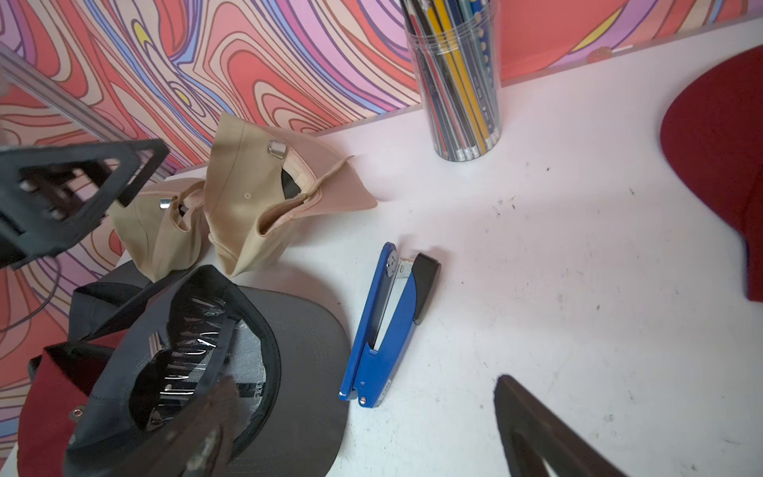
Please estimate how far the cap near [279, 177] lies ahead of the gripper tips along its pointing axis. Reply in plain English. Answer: Depth-wise, along the approach, the cap near [279, 177] lies in front of the fingers by 29.8 centimetres.
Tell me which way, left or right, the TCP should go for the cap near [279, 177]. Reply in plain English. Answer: The side of the gripper that the cap near [279, 177] is on is the left.
